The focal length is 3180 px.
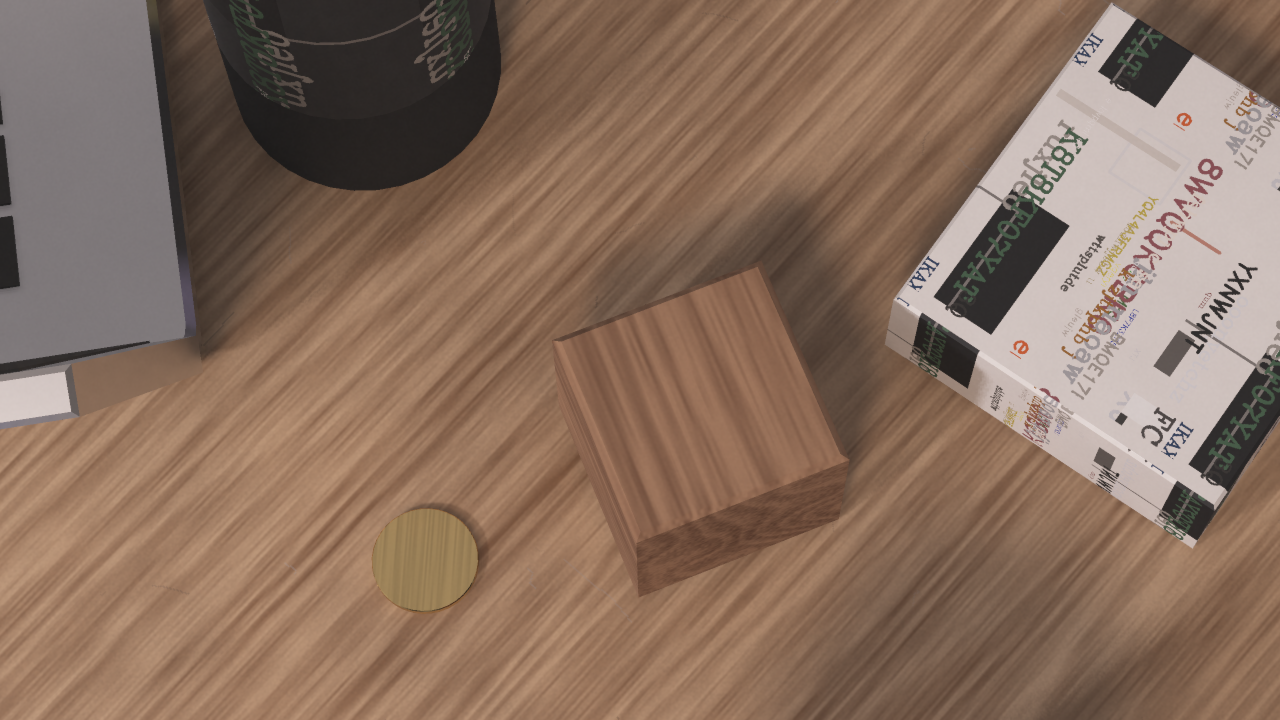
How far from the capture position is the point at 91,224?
68.4 cm

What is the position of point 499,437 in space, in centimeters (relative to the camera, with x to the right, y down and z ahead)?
(-3.0, 1.7, 68.1)

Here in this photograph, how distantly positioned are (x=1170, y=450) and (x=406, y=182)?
17.7 centimetres

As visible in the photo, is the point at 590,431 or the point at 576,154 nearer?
the point at 590,431

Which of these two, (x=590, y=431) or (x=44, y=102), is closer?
(x=590, y=431)

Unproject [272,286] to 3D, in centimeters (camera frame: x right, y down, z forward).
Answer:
(-8.0, -1.6, 69.2)

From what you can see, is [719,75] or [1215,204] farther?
[719,75]

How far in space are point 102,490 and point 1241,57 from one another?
267 mm

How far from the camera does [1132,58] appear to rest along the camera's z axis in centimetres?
67.5

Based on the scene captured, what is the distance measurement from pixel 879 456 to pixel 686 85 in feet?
0.313

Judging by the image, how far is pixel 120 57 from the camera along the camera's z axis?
697mm

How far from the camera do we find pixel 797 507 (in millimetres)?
650

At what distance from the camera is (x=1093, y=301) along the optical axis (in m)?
0.658

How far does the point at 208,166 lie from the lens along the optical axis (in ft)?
2.302

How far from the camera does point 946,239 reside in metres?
0.662

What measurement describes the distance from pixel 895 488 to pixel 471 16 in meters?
0.134

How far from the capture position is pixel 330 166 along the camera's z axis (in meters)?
0.688

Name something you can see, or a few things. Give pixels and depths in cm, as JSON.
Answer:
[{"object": "box", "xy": [1120, 277], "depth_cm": 65.9}, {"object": "coin", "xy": [425, 561], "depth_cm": 67.0}]
